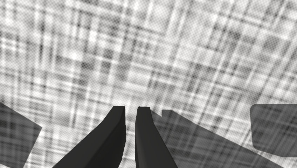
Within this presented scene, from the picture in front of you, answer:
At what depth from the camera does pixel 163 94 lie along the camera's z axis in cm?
11.9

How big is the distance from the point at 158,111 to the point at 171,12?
0.063 m

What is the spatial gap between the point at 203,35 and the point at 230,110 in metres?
0.054

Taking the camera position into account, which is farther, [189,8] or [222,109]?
[222,109]

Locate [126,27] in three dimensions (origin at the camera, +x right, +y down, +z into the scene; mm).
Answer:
(-13, -32, 105)

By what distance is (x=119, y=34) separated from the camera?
10.6 cm

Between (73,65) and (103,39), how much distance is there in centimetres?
2.5

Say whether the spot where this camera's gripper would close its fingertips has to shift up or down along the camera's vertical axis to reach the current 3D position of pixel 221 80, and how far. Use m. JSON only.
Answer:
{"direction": "up", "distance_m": 0.026}

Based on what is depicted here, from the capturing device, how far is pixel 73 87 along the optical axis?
0.116 metres

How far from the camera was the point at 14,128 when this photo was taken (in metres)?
0.126

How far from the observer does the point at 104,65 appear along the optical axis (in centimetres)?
11.2

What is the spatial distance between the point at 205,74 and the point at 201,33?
0.082 feet

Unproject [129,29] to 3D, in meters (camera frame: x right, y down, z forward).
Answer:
(-0.011, -0.031, 0.105)

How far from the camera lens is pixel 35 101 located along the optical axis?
4.70 inches

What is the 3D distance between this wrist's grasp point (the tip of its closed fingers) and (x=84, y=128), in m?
0.041

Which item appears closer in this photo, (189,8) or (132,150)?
(189,8)

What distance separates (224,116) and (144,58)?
68 millimetres

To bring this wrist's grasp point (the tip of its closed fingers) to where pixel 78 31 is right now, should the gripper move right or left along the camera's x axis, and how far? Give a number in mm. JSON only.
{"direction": "left", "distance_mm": 30}

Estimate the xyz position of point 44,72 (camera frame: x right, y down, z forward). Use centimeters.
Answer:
(-6.4, -0.7, 11.3)

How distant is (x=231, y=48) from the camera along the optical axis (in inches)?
4.31

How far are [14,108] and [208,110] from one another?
12.9cm

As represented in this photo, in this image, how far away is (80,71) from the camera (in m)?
0.113

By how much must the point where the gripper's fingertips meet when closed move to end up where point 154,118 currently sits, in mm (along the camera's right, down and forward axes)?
(14, 0, 19)

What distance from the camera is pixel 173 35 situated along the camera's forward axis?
0.107 m
